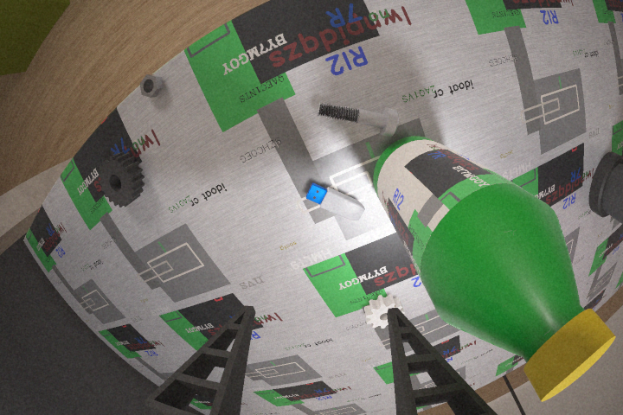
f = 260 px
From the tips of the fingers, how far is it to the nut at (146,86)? 19.7 cm
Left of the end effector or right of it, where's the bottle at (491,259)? right
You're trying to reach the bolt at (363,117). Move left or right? right
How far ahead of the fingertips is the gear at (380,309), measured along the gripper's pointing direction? 7.4 cm
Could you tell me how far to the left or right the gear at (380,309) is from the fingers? right: 4.9 cm
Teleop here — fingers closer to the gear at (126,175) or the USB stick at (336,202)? the USB stick
